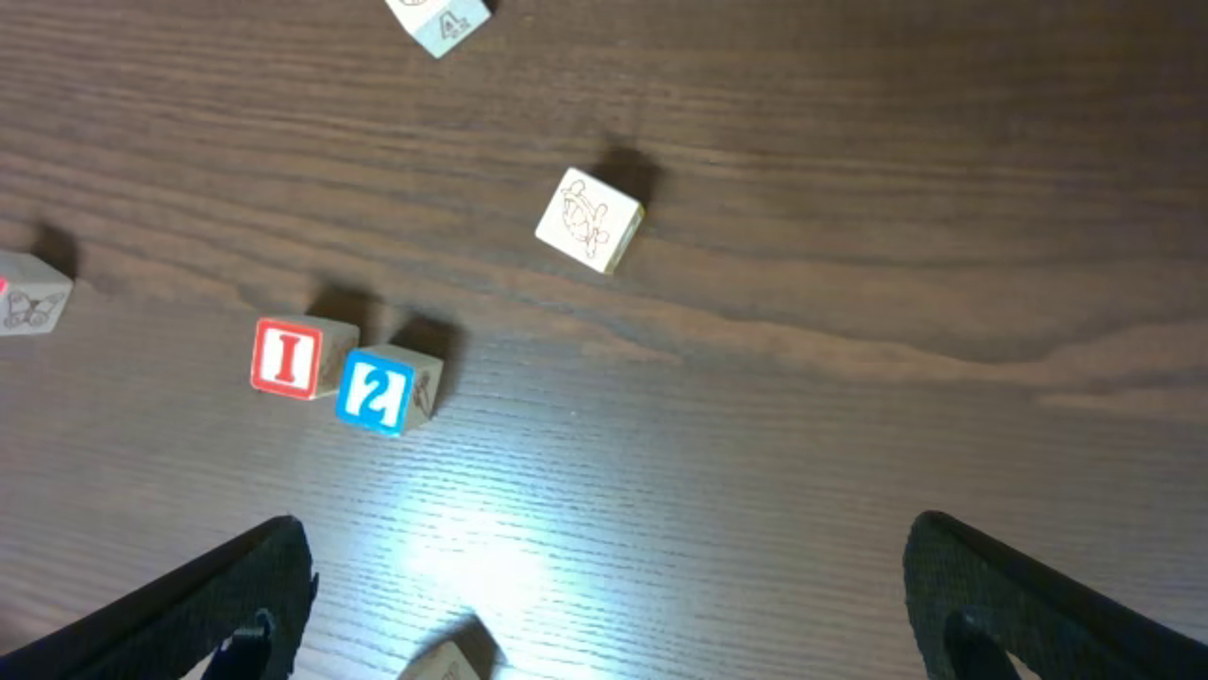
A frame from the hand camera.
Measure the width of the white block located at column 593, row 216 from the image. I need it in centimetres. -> 3.3 cm
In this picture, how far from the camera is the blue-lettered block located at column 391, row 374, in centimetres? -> 24.5 cm
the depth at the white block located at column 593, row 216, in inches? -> 9.0 in
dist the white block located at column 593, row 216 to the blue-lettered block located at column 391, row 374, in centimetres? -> 10.2 cm
